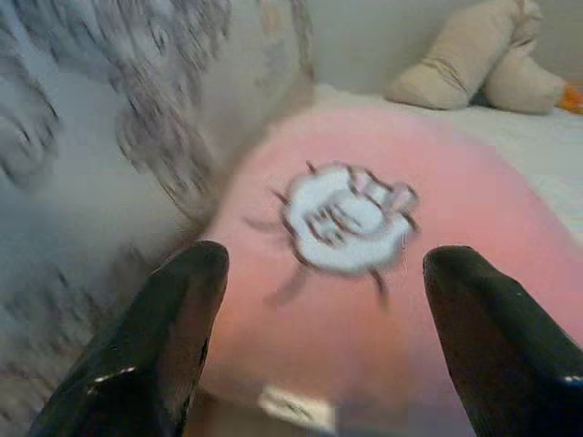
[request] What is the distance between the camera and the point at [62, 75]? I need it in millimeters.
[reply] 165 mm
[request] Determine the distance from the point at [107, 379] to the pillow at [364, 273]. I need it in millimeters.
[reply] 139 mm
[request] Could you check if the pillow at [364, 273] is closer to the camera than 100 mm? Yes or no?
[reply] no
[request] What depth would a depth sensor at the camera report for the point at [463, 191]? I need it in millimeters.
[reply] 227 mm
[request] What's the range from the camera to the point at [257, 340]? I need it in millimeters.
[reply] 169 mm
[request] depth of the point at [107, 379]
I need it in millimeters.
[reply] 56 mm
[request] Distance from the point at [538, 328] to the point at [257, 340]? I need it in millimeters.
[reply] 126 mm
[request] How far are the point at [62, 75] and the point at [246, 384] from each other? I need it in millimeters.
[reply] 163 mm
